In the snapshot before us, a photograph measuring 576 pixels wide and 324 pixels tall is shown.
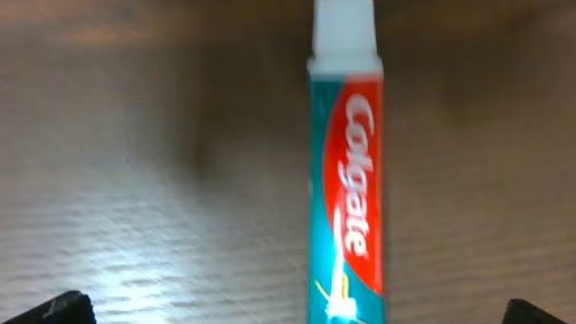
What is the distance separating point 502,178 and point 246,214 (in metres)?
0.090

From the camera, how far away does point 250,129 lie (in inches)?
5.45

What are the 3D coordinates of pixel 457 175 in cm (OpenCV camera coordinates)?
(5.8, 0.5, 14.5)

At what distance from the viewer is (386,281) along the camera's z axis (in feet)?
0.497

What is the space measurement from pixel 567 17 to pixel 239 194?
0.122 m

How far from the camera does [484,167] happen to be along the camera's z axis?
5.71 inches

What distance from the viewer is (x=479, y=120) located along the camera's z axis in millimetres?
142

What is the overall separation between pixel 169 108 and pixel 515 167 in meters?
0.119

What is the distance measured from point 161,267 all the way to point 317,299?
55mm

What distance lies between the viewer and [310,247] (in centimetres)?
13.6

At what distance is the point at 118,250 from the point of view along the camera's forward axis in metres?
0.144

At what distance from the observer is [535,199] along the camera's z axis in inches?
5.84

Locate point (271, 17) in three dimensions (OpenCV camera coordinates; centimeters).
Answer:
(-0.5, -4.5, 13.2)

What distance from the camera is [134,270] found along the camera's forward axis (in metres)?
0.145

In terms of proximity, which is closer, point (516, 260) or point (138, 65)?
point (138, 65)

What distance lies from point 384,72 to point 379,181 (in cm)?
3.7

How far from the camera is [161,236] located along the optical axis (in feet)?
0.471

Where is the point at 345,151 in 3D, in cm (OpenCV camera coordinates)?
(1.6, -0.3, 12.1)

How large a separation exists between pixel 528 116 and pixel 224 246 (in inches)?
4.45

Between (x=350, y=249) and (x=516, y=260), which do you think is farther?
(x=516, y=260)
